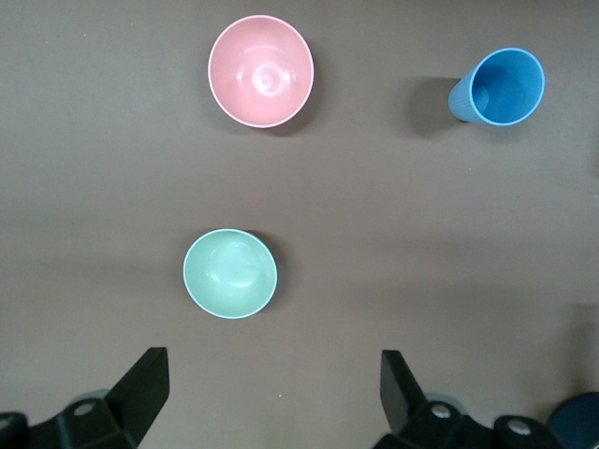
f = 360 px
From the camera, how far is pixel (418, 224)? -> 54.2 centimetres.
From where this photo was taken, how far away is pixel (175, 276)? -> 57.7 centimetres.
Depth estimate for pixel (111, 196), please. -> 55.6 centimetres.
distance from camera to pixel (262, 419)? -> 62.3 centimetres.
What is the distance between pixel (418, 224) and pixel (443, 64), measured point to point? -> 22.8 centimetres.
How far is pixel (168, 340) from me, looking through this camera? -> 60.1 centimetres.
does pixel (443, 64) exceed 20 centimetres in distance from the camera
(Y/N) -> Y.
